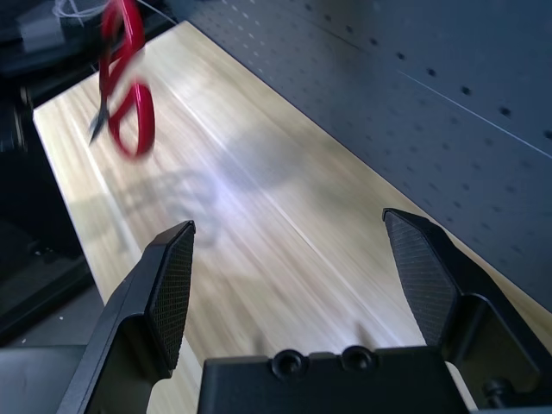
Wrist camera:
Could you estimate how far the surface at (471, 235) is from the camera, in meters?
approx. 0.260 meters
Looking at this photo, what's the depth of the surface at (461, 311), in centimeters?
approx. 8.2 centimeters
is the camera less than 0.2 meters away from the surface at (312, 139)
no
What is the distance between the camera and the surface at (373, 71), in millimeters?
approx. 241 millimeters
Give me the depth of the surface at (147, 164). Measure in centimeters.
approx. 38.5 centimeters
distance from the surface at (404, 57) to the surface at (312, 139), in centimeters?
approx. 15.5 centimeters
